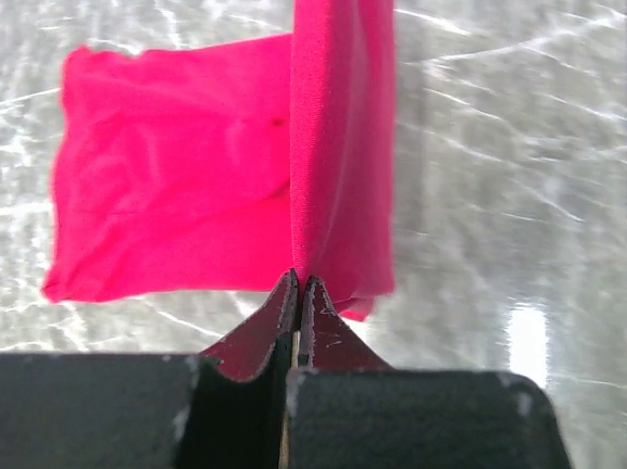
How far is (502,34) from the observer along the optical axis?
11.86 inches

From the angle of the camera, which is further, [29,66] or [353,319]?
[29,66]

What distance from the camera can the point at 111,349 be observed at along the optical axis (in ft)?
1.158

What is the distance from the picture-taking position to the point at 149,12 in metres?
0.382

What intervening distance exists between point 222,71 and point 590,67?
10.75 inches

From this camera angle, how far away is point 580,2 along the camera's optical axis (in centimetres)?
29.0

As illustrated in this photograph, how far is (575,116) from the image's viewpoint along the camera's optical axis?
28.3cm

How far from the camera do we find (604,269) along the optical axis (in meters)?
0.269

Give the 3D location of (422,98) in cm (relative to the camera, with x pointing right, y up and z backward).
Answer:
(8.0, 10.0, -31.1)

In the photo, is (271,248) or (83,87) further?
(83,87)

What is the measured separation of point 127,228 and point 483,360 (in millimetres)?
285

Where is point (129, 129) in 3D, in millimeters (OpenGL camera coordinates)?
(-152, 87, -353)

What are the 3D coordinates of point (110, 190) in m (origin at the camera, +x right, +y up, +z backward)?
(-0.165, 0.036, -0.348)

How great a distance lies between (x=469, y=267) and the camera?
29.0cm

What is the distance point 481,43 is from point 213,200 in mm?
231

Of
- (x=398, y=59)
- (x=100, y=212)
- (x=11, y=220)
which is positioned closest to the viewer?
(x=398, y=59)

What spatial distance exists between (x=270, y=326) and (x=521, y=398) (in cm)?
7.1

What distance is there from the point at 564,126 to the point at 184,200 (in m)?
0.282

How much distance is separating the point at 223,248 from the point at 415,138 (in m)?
0.167

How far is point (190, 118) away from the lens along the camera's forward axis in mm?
344

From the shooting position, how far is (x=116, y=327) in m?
0.354

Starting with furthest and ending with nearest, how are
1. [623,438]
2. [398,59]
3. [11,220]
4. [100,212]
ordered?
[11,220]
[100,212]
[398,59]
[623,438]
